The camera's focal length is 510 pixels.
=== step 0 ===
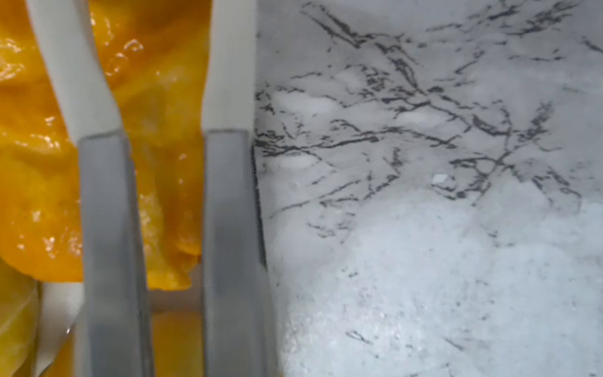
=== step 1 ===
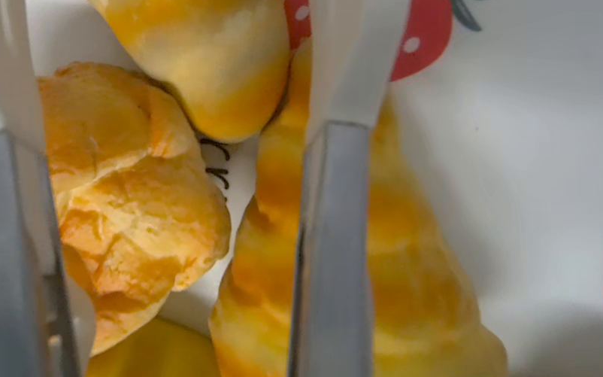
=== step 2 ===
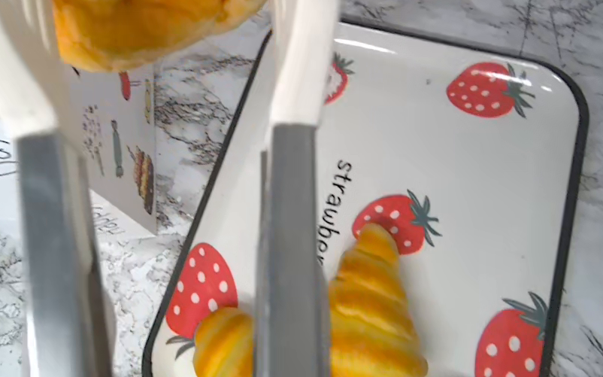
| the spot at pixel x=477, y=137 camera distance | 45.6 cm |
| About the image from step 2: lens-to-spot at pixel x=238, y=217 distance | 44.0 cm |
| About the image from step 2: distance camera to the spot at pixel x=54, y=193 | 6.0 cm |
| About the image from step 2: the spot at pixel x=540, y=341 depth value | 40.1 cm |
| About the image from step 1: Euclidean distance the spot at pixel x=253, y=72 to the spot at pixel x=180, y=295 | 9.0 cm |
